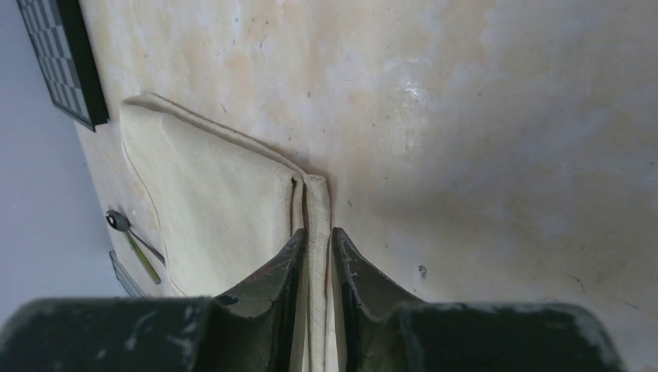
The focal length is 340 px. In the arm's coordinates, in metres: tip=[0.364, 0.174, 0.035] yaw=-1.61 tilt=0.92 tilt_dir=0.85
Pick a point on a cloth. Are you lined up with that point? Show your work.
Cloth: at (229, 191)
Going straight down, the gripper lands at: (349, 221)
Gap right in the image ≈ -0.105 m
Gap up in the image ≈ -0.011 m (measured in the arm's xy plane; from this camera angle, the point appears above the landing spot)
Image right, in the arm's axes = (cos(yaw), sin(yaw)) = (cos(-1.61), sin(-1.61)) = (-0.039, -0.999)
Image up, in the arm's axes = (-sin(yaw), cos(yaw)) = (0.999, -0.039)
Move = gap right * image right + gap up * image up = -0.105 * (-0.039, -0.999) + (-0.011) * (0.999, -0.039) = (-0.007, 0.105) m
Goal = tip + move = (0.364, 0.174) + (-0.007, 0.105) = (0.357, 0.279) m
Length of the move = sqrt((-0.007)^2 + 0.105^2) = 0.105 m
Lined up (within 0.02 m)? 0.105 >= 0.02, so no
